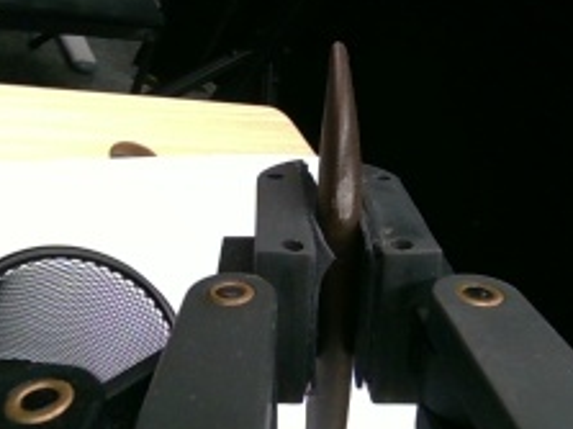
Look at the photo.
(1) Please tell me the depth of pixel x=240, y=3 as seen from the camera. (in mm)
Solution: Around 1386 mm
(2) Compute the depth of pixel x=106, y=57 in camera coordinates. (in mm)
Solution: Around 1590 mm
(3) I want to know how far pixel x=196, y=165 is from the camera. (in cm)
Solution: Around 48.0 cm
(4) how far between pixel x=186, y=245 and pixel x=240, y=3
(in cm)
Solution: Around 111.8 cm
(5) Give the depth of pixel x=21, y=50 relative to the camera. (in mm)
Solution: Around 1414 mm
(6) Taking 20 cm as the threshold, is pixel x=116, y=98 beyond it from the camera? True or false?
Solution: True
